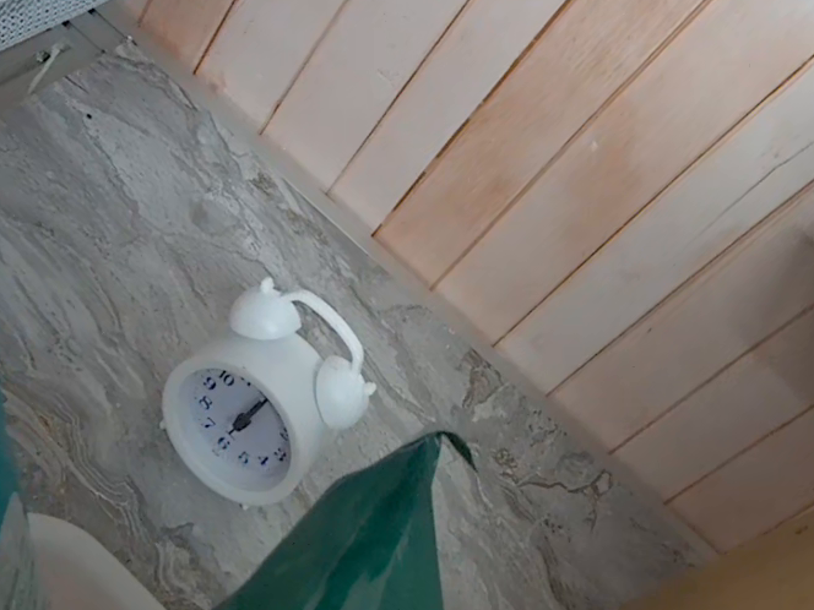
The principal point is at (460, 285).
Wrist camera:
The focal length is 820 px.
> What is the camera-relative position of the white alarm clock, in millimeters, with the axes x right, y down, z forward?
[-97, 44, 422]
